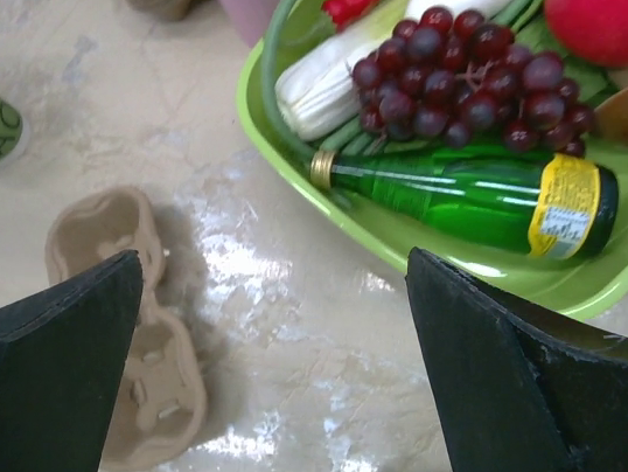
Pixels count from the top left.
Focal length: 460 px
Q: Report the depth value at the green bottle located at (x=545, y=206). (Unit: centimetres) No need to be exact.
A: Somewhere near 26 centimetres.
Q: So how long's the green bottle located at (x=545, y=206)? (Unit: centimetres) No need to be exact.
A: 18 centimetres or so.
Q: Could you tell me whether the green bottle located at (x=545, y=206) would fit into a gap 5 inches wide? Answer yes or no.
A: Yes.
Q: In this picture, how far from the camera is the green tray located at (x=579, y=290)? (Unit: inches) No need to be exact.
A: That's 10 inches.
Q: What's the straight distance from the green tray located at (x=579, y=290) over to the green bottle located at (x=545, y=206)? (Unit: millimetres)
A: Somewhere around 50 millimetres.
